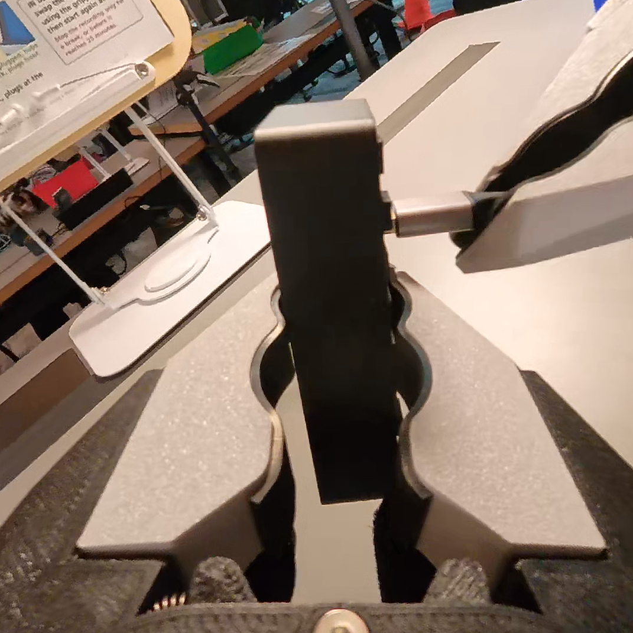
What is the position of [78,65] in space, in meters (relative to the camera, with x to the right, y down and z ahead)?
(-0.206, -0.220, 0.429)

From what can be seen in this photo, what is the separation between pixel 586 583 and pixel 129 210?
1719mm

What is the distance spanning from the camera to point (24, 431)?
0.405 metres

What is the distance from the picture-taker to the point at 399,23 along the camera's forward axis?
14.045ft

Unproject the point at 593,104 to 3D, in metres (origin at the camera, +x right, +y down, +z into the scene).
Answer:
(0.070, -0.053, 0.116)

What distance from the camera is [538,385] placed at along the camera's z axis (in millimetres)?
88

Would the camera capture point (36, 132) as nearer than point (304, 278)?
No

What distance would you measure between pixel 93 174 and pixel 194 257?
5.049 ft

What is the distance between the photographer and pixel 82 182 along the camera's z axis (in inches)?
69.22

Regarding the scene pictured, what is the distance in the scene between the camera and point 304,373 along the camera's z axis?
0.115 m

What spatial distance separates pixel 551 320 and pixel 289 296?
18.2 cm

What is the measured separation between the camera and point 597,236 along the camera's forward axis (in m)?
0.110

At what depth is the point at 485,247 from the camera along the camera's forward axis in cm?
12.8

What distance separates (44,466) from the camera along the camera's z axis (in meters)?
0.354

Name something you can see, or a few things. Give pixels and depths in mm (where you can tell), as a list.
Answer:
- pale table (632,459)
- black USB hub (328,281): 103 mm

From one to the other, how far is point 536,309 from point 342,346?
6.91 inches
